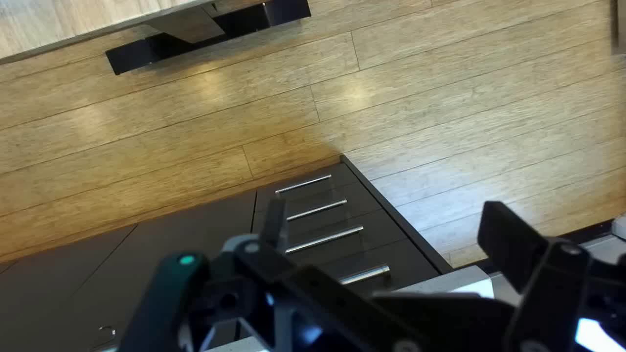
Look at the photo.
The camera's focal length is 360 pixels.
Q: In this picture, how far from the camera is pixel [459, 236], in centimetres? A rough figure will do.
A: 154 centimetres
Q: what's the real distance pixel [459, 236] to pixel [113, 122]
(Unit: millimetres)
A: 1429 millimetres
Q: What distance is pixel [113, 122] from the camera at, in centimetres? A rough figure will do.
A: 126 centimetres
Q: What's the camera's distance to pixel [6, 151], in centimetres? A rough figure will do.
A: 125 centimetres
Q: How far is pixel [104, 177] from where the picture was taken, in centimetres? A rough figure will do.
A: 131 centimetres
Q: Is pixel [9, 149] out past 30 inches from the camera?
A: yes
